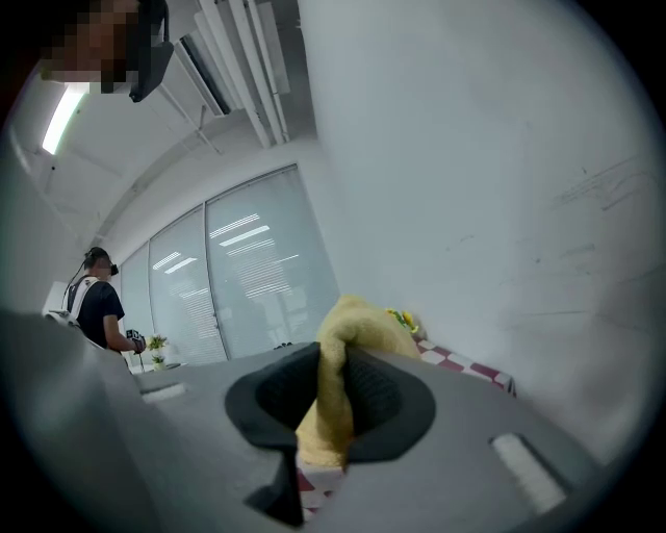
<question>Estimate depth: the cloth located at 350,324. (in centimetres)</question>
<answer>Around 10.3 centimetres.</answer>
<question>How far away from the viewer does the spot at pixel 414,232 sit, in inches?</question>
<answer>Looks like 18.1 inches.</answer>
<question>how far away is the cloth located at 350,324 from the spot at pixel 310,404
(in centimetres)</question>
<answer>roughly 6.5 centimetres</answer>
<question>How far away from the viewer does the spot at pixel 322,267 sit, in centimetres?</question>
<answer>Its depth is about 120.5 centimetres.</answer>
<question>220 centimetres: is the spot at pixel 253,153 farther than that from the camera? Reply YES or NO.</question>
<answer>NO.</answer>
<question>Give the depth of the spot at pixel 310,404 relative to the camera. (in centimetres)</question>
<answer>Close to 8.8 centimetres.</answer>
